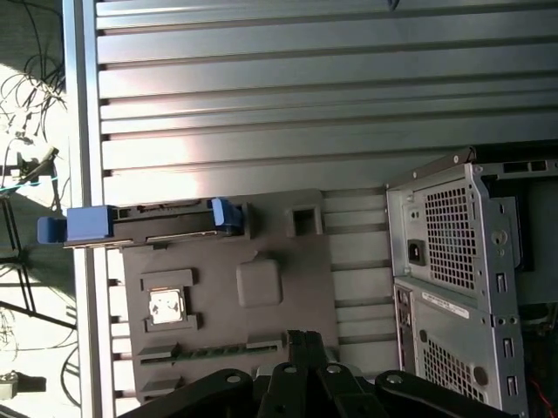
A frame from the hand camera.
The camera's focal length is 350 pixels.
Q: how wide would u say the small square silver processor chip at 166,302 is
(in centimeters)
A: 3.5
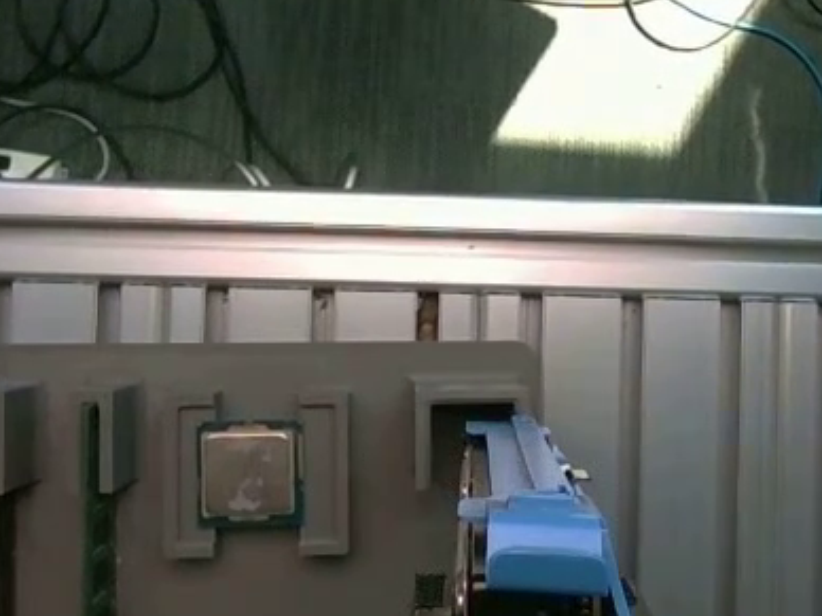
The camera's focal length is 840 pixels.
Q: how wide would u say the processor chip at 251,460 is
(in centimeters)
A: 3.4
